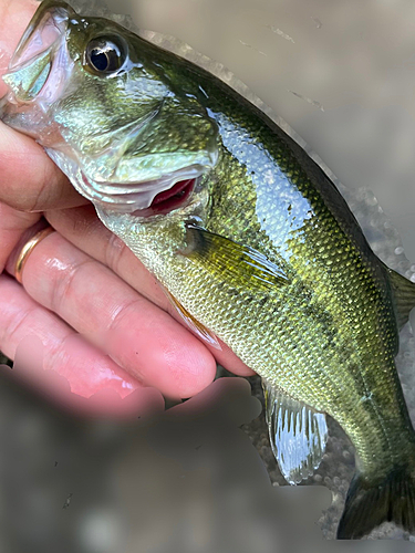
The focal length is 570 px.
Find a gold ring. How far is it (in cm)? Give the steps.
Position in the image: (29, 251)
Edge pixels: (14, 277), (47, 227)
Size in pixels = sqrt((47 - 14)**2 + (277 - 227)**2) = 60 px
Actual size ~ 1.9 cm
Distance = focal length * actual size / size in pixels = 570 * 1.9 / 60 = 18.1 cm
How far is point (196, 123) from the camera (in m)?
0.14
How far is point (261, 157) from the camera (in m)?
0.14
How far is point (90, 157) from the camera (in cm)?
13.8
